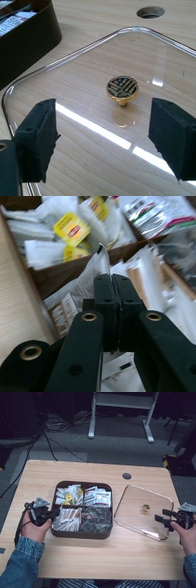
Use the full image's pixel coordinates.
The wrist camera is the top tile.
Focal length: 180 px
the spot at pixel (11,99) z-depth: 23.6 centimeters
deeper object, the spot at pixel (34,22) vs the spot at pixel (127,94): the spot at pixel (34,22)
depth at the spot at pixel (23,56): 25.9 centimeters
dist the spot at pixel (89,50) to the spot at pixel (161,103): 21.1 centimeters
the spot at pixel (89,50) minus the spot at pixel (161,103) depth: 19.0 centimeters
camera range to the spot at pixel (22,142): 6.6 centimeters
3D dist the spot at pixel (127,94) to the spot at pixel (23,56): 17.3 centimeters
